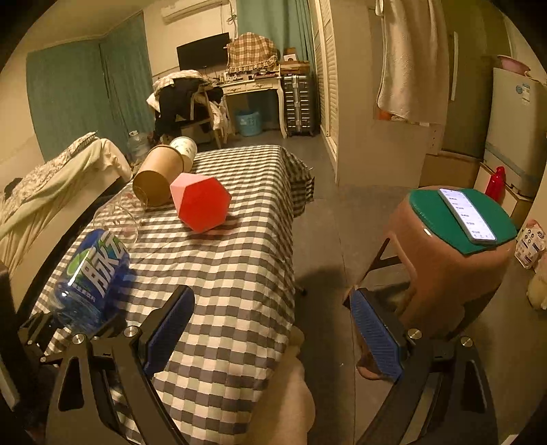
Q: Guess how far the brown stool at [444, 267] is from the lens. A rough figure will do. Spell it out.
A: two hundred forty-six millimetres
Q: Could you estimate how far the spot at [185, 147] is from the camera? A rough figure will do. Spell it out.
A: four hundred fourteen millimetres
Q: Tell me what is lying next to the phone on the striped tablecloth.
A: The phone is not on a tablecloth; it is lying on the stool.
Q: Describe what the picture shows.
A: A gripper reaches into a lived-in room with a checked table holding cups and a blue packet, a stool with a phone on it, and a bed and a desk further back.
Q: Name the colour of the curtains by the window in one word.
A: Green
